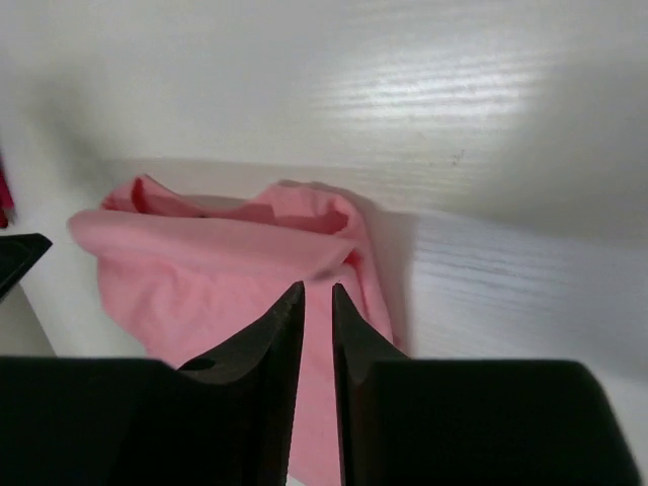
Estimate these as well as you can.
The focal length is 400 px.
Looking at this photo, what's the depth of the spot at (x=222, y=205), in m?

0.233 m, roughly.

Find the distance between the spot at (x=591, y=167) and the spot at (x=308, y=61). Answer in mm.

Best guess: 111 mm.

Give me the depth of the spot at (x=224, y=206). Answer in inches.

That's 9.1 in.

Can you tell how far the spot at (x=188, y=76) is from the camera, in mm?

Maybe 205 mm.

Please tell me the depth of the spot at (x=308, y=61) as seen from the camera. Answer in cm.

Somewhere near 16.1 cm.

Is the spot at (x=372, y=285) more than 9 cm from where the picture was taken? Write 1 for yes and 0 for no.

1

